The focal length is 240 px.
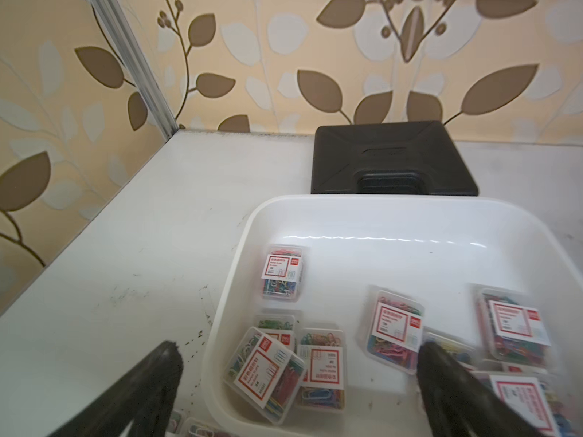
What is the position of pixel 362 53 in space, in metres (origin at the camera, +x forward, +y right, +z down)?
(0.457, 0.136, -0.294)

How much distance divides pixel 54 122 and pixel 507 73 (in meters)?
0.815

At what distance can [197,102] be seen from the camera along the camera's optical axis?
62.5 centimetres

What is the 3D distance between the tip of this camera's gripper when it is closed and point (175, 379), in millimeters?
48

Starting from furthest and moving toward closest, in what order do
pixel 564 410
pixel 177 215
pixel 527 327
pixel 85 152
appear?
1. pixel 85 152
2. pixel 177 215
3. pixel 527 327
4. pixel 564 410

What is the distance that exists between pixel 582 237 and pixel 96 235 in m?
0.746

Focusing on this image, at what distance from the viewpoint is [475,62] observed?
0.417 metres

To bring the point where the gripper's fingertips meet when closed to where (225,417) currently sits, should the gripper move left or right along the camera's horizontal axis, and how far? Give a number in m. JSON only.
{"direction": "left", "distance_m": 0.056}

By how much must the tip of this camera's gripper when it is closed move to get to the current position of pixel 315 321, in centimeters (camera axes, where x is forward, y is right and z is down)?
(20.0, 2.6, 6.7)

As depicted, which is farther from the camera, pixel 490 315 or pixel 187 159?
pixel 187 159

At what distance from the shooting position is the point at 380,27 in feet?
1.403

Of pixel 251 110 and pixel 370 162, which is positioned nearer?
pixel 370 162

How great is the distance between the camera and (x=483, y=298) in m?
0.271

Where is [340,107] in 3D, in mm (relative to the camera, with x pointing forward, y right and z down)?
(533, 109, -229)

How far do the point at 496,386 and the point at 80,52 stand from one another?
77.5cm

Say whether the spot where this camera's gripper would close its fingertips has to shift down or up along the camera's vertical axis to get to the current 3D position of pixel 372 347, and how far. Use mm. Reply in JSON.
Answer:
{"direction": "down", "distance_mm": 76}

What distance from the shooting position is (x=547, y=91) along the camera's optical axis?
0.411 m

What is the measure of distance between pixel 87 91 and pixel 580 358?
2.671 feet

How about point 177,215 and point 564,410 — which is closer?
point 564,410

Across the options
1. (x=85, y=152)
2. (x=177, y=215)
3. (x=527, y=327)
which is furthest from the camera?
(x=85, y=152)

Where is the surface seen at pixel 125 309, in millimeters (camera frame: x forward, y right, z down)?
(347, -230, 118)

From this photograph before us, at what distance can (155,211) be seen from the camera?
46.7cm

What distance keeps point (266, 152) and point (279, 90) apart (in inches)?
5.28

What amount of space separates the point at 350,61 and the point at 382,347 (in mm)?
469

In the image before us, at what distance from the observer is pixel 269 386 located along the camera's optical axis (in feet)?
0.719

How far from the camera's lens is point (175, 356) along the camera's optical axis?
3.76 inches

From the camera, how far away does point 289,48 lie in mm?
486
